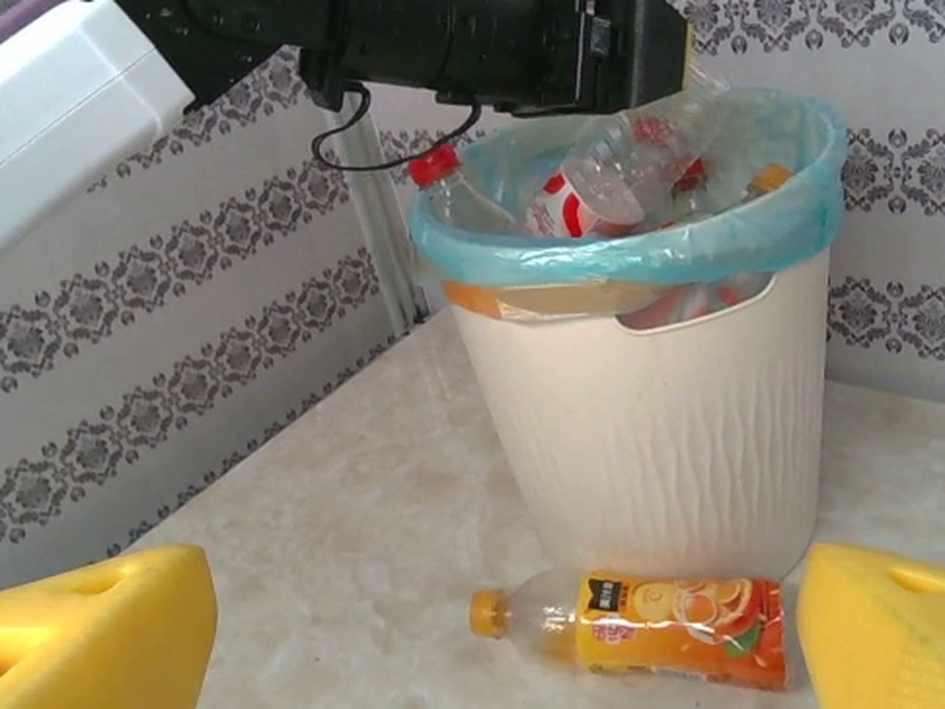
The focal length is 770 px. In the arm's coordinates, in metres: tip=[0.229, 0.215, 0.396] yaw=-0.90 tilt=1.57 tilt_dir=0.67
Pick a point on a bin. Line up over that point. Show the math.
Bin: pixel (659, 402)
Going straight down, the gripper lands: below the picture
Error right in the picture ≈ 0.048 m
Error up in the picture ≈ 0.292 m
Picture right, in the arm's axes = (cos(yaw), sin(yaw)) = (cos(-0.90), sin(-0.90)) = (0.622, -0.783)
Picture up, in the arm's axes = (-sin(yaw), cos(yaw)) = (0.783, 0.622)
Move = error right · picture right + error up · picture up = 0.048 · (0.622, -0.783) + 0.292 · (0.783, 0.622) = (0.258, 0.144) m
New position = tip + move = (0.229, 0.215) + (0.258, 0.144) = (0.487, 0.359) m
Distance to move = √(0.258² + 0.144²) = 0.295 m
Lined up already (within 0.02 m)? 0.295 ≥ 0.02, so no
